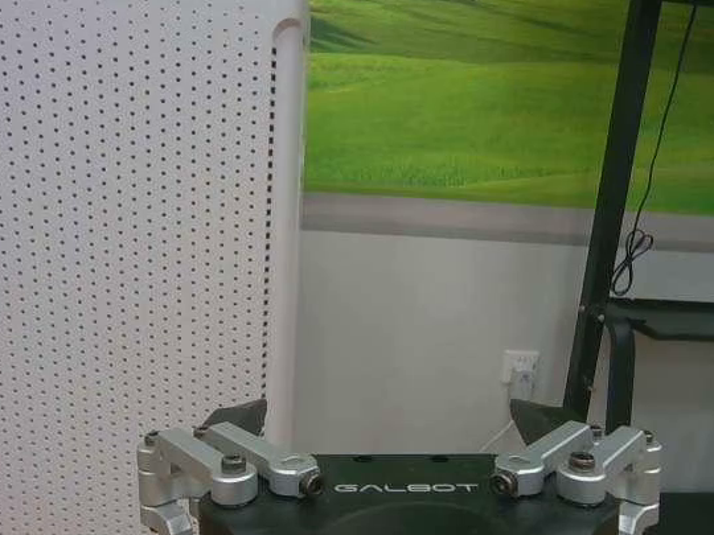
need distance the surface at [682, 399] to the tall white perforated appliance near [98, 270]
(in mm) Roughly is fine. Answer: about 1328 millimetres
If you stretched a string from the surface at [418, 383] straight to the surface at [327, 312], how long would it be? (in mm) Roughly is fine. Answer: about 280 millimetres
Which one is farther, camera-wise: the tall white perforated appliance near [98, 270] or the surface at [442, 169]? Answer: the surface at [442, 169]
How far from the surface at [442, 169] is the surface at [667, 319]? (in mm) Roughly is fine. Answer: about 542 millimetres
